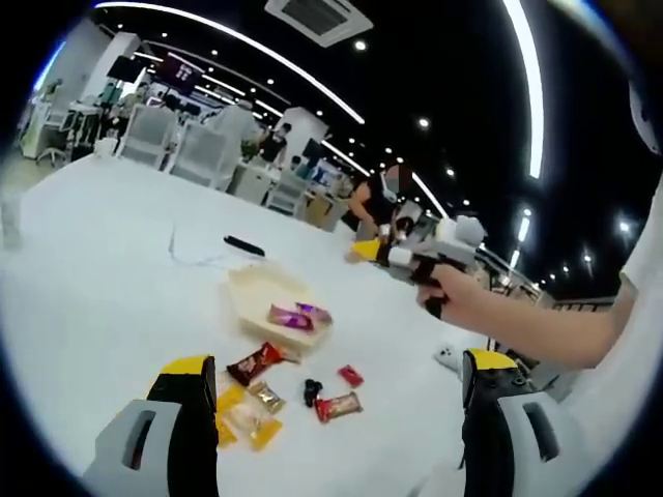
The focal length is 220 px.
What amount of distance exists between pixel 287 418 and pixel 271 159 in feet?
13.544

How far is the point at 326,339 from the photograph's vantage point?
0.407 m

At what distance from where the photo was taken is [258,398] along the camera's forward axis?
0.689 ft

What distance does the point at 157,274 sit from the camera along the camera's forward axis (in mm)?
277

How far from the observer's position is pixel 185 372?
0.073m

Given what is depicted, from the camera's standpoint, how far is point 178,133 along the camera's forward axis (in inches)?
48.78

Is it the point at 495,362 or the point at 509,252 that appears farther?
the point at 509,252

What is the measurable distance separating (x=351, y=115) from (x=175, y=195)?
4.194m

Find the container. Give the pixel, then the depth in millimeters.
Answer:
(270, 299), 413 millimeters

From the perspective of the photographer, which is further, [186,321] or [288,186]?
[288,186]

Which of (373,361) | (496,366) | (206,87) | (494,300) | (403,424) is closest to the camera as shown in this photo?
(496,366)

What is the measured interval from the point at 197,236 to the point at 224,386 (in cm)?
38.0

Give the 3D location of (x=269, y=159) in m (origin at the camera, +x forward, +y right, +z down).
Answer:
(3.637, -1.193, -1.717)

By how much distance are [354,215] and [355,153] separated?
451.7cm

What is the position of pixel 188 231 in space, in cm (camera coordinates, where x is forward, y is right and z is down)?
(44.7, -35.8, -5.5)

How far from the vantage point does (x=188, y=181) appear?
754 millimetres

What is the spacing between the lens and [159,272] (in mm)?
282

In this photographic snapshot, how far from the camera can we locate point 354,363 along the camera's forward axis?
0.377 meters
